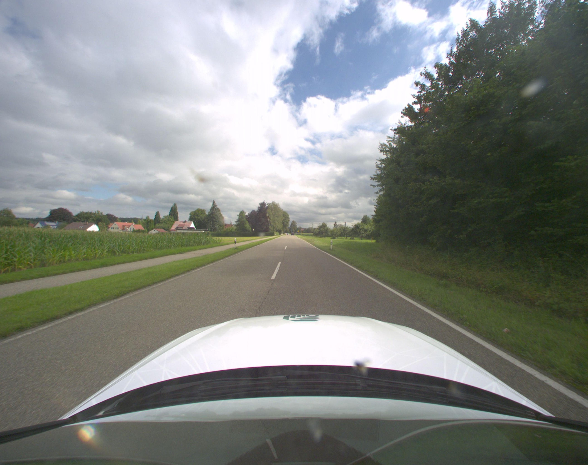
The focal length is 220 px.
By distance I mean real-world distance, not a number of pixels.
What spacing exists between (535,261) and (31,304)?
1347 centimetres

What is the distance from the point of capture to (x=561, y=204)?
5.46m

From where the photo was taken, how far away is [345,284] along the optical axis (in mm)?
6329

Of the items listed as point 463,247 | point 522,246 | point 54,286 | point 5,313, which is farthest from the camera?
point 463,247

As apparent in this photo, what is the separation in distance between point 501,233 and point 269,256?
36.6 ft

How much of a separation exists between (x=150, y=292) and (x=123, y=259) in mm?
9757

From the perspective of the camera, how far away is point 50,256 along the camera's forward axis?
10422 millimetres

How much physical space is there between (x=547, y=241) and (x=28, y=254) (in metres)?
20.2

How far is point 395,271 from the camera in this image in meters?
8.73

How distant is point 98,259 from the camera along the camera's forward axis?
12.6m

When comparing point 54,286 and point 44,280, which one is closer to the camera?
point 54,286

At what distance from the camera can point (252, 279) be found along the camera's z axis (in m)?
7.20

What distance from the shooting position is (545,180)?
249 inches

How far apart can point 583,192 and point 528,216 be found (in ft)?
9.18

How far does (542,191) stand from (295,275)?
7707mm

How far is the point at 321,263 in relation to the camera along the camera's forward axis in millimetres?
10735

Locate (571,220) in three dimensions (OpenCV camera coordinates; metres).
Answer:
(7.00, -0.26, 5.63)

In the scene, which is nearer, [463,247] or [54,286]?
[54,286]

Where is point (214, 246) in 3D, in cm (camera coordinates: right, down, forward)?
(-1033, 179, 2710)

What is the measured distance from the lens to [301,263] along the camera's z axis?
34.1 ft

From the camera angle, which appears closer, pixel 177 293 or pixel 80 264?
pixel 177 293

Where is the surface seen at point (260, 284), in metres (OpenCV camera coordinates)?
(-1.11, 1.54, 6.44)

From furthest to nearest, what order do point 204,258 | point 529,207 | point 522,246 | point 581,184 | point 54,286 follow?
point 204,258 → point 522,246 → point 54,286 → point 529,207 → point 581,184
